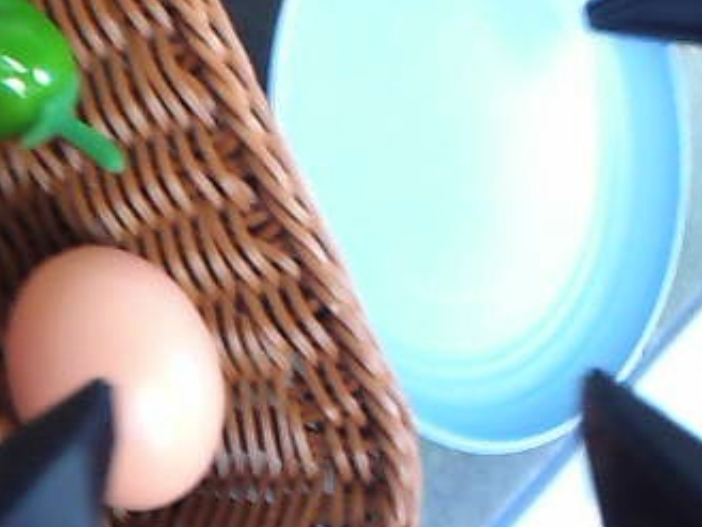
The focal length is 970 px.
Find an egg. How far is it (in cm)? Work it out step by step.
Pixel: (101, 314)
Edge pixels: (26, 281), (210, 460)
Span in pixels = sqrt((210 - 26)^2 + (460 - 281)^2) = 257 px
Physical span: about 5.8 cm
Distance from the camera = focal length * physical span / span in pixels = 970 * 5.8 / 257 = 21.9 cm
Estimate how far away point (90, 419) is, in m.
0.11
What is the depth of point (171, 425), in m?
0.21
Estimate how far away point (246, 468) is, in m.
0.25
